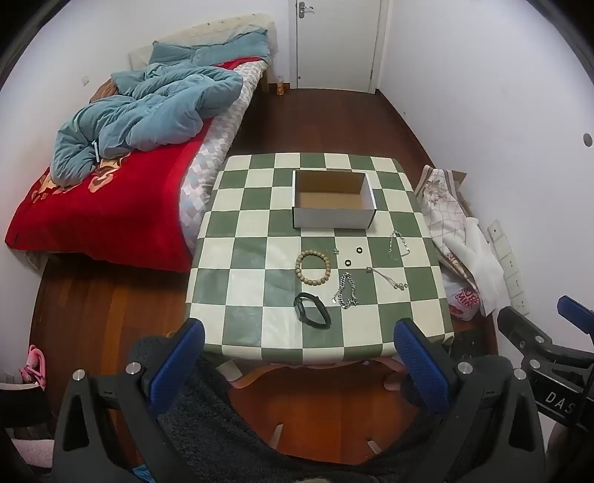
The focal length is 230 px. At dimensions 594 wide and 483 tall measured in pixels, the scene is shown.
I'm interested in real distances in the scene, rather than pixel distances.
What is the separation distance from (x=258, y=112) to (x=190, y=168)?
4.791ft

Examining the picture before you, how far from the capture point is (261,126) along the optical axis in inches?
61.58

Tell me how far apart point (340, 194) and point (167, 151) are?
0.579m

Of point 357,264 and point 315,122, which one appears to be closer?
point 357,264

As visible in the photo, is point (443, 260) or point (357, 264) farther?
point (443, 260)

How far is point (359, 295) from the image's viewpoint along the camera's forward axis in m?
0.438

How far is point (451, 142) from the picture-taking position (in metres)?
0.995

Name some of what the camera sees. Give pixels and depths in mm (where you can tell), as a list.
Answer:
- green-and-cream checked table (244, 297): 435 mm
- fine silver bracelet (399, 243)
- heavy silver chain (347, 291)
- wooden bead bracelet (313, 268)
- black watch band (312, 315)
- tiny silver charm (336, 251): 488 mm

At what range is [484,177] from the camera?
78.0 cm

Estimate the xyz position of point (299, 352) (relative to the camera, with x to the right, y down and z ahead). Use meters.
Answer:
(0.001, 0.180, 0.384)

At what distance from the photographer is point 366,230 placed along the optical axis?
51.8 centimetres

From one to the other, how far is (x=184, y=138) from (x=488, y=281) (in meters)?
1.195

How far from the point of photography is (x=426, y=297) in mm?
432

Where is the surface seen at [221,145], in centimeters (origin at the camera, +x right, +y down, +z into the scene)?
(-27.6, -38.0, 71.9)

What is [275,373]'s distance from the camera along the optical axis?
2.438 ft

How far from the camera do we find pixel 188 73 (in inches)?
30.01

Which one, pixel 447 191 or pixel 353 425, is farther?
pixel 447 191

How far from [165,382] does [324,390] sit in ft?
2.626
